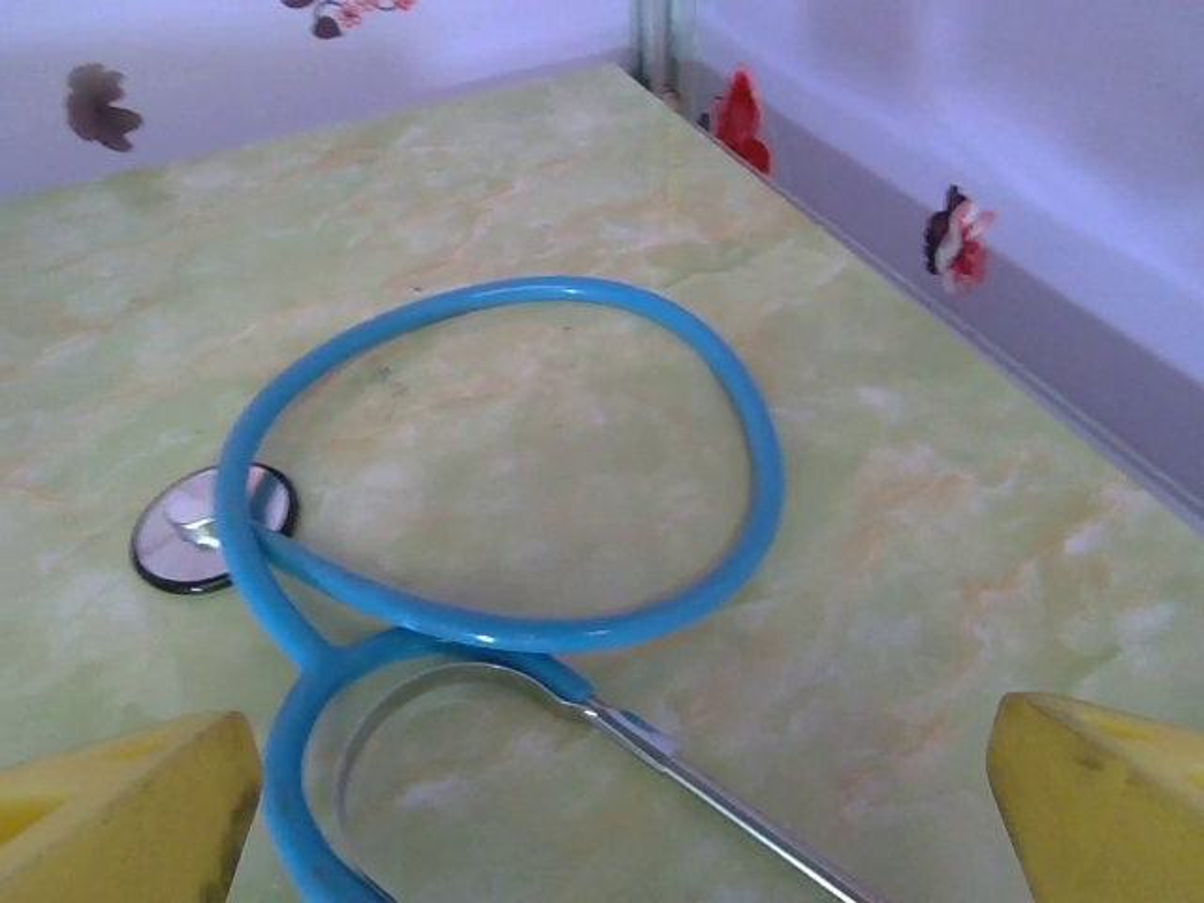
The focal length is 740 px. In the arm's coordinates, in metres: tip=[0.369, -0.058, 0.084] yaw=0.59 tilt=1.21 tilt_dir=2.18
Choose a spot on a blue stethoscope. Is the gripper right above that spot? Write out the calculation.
Blue stethoscope: at (486, 627)
Going straight down, the gripper lands at: (638, 890)
Error right in the picture ≈ -0.032 m
Error up in the picture ≈ 0.051 m
Picture right, in the arm's axes = (cos(yaw), sin(yaw)) = (cos(0.59), sin(0.59)) = (0.831, 0.556)
Picture up, in the arm's axes = (-sin(yaw), cos(yaw)) = (-0.556, 0.831)
Move = error right × picture right + error up × picture up = -0.032 × (0.831, 0.556) + 0.051 × (-0.556, 0.831) = (-0.055, 0.025) m
Goal = tip + move = (0.369, -0.058) + (-0.055, 0.025) = (0.314, -0.033) m
Length of the move = √((-0.055)² + 0.025²) = 0.060 m
Lined up (within 0.02 m)? 0.060 ≥ 0.02, so no
